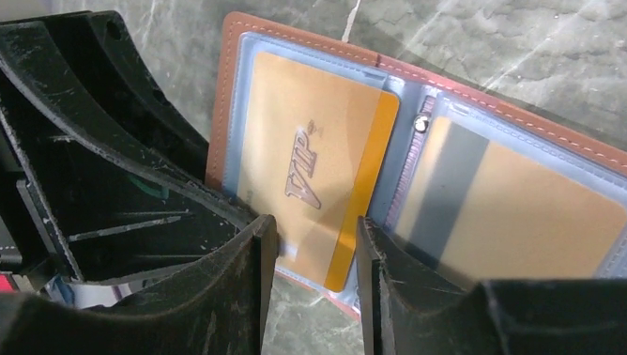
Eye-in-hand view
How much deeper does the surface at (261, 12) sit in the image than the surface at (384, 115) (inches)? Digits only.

2

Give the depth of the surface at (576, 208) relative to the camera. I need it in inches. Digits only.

4

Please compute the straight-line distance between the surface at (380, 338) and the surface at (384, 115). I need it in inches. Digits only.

3

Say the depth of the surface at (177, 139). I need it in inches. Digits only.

7

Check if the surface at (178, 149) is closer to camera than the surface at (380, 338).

No.

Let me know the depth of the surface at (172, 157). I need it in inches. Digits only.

7

